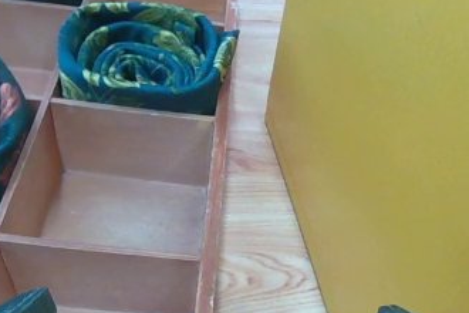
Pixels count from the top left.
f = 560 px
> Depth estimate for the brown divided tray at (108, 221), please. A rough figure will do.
11 inches.
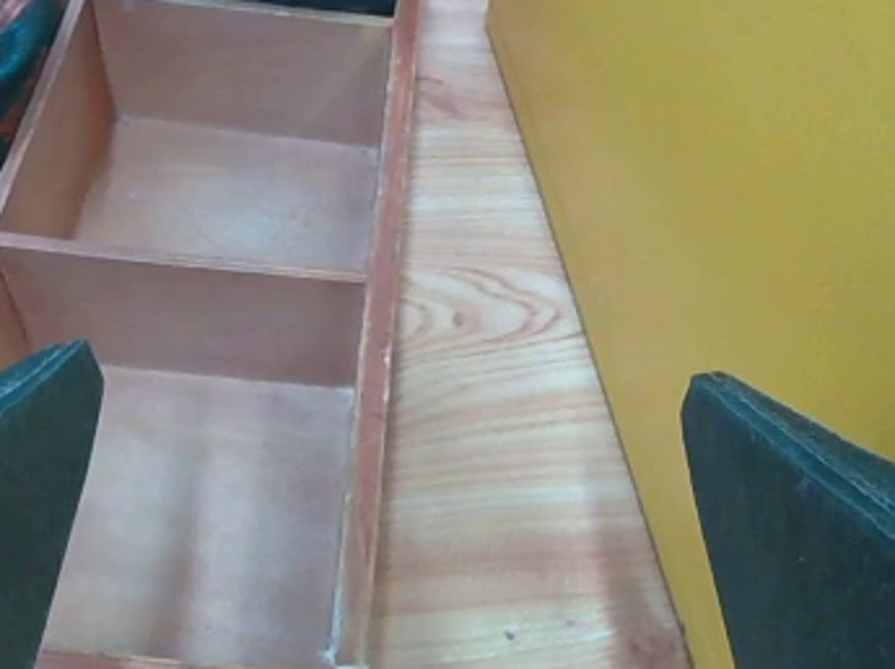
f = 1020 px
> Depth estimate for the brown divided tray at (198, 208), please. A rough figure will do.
11 inches.
